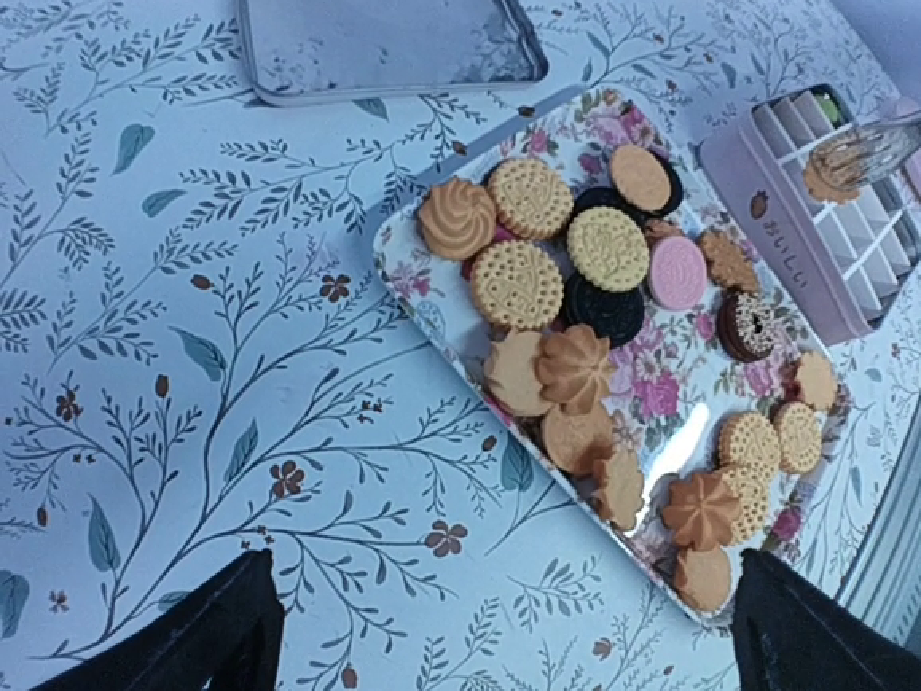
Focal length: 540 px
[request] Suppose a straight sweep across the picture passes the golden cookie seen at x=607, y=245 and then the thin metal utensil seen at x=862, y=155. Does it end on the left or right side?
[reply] Right
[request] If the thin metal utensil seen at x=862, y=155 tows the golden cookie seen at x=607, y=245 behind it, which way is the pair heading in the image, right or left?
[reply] Right
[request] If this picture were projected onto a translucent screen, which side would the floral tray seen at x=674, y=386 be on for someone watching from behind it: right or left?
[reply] Left
